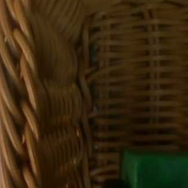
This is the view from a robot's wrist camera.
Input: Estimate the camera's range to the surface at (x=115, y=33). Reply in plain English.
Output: Looks like 178 millimetres.
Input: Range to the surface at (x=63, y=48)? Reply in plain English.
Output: Somewhere near 154 millimetres.
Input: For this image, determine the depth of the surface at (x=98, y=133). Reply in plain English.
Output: It's roughly 175 millimetres from the lens.
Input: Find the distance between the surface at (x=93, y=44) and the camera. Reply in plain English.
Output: It's about 176 millimetres away.
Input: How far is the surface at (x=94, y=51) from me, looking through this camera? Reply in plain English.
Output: About 176 millimetres.
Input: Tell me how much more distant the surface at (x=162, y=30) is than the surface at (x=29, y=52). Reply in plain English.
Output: My estimate is 59 millimetres.
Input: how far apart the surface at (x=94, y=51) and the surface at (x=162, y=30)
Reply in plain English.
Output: 35 millimetres or so.
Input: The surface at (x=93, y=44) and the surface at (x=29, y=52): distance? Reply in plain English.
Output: Around 60 millimetres, point to point.
